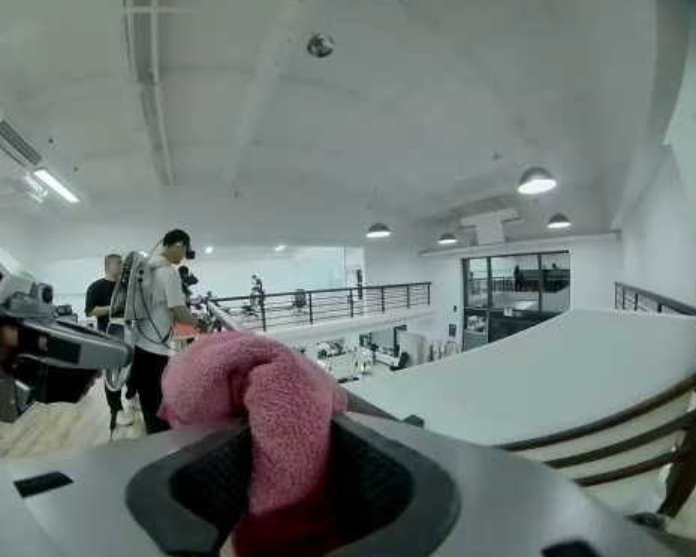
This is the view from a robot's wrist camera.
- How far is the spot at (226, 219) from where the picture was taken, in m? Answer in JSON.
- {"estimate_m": 4.60}
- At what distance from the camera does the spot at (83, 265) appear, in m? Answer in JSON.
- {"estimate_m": 3.05}
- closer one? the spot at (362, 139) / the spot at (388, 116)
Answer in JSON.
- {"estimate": "spot at (388, 116)"}
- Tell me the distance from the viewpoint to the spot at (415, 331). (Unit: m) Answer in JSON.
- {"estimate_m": 9.49}
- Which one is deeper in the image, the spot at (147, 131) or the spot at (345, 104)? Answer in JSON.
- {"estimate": "spot at (345, 104)"}
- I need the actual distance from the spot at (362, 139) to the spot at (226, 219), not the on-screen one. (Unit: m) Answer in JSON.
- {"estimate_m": 3.28}
